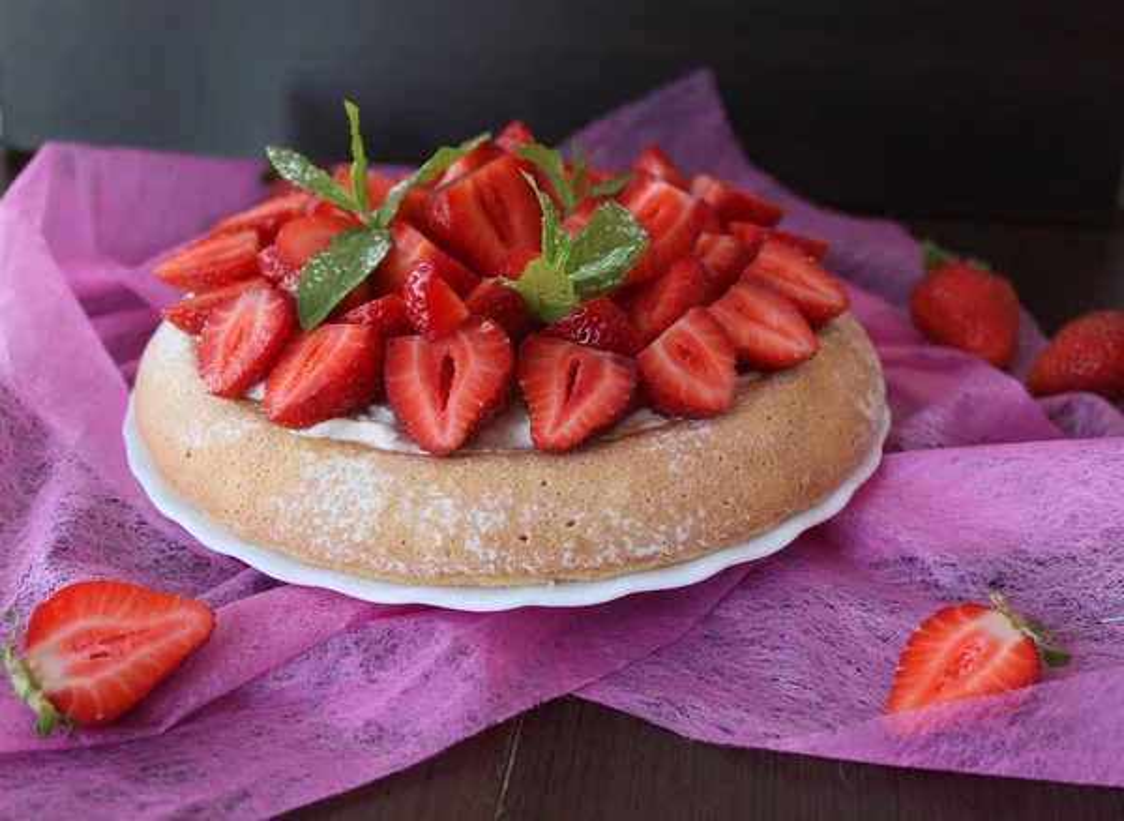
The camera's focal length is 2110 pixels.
the whole strawberry at (967, 308) major axis length: 5 centimeters
the whole strawberry at (967, 308) width estimate: 4 centimeters
the strawberry cake at (506, 368) maximum length: 24 centimeters
the golden cake crust at (517, 484) measured length: 21 centimeters
